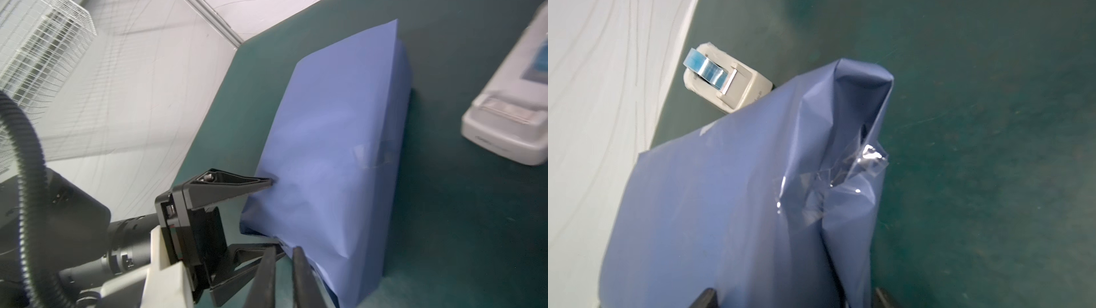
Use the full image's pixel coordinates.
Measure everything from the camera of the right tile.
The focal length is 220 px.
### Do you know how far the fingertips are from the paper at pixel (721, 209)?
5.3 cm

